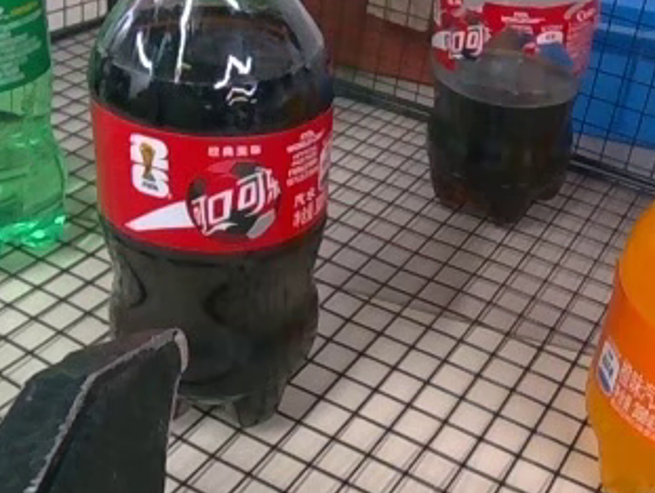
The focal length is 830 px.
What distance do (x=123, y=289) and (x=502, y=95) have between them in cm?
16.9

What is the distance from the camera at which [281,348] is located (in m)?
0.25

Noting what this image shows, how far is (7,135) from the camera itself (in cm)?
29.7

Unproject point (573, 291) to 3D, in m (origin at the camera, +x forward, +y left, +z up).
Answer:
(0.331, -0.100, -0.018)

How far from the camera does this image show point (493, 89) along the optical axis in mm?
328

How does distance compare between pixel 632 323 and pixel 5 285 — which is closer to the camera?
pixel 632 323

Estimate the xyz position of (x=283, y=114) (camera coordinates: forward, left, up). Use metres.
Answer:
(0.214, 0.011, 0.033)

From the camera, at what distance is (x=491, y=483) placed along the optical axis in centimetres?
24.9

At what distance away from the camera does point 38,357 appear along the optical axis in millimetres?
286

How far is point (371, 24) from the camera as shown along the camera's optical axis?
1.499ft

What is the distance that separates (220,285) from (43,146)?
0.382 ft

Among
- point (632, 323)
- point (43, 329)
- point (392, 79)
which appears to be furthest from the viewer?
point (392, 79)

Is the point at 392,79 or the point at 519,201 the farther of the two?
the point at 392,79

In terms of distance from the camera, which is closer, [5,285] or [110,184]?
[110,184]

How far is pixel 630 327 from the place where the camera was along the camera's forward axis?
0.23 meters

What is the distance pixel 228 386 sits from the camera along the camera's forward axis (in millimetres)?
252

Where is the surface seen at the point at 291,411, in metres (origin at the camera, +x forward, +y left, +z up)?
(0.272, 0.011, -0.054)

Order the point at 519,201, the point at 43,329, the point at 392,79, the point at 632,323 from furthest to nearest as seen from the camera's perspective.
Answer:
the point at 392,79, the point at 519,201, the point at 43,329, the point at 632,323

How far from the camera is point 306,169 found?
227 mm

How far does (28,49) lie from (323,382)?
150 millimetres

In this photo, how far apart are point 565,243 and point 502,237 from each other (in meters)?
0.03

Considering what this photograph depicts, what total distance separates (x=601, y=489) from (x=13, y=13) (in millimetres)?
242
